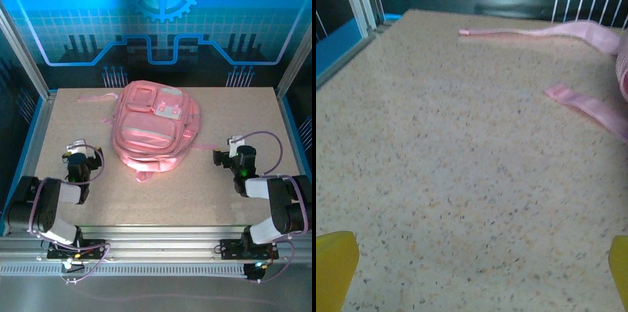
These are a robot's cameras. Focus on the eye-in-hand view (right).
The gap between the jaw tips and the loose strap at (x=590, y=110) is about 21 centimetres.
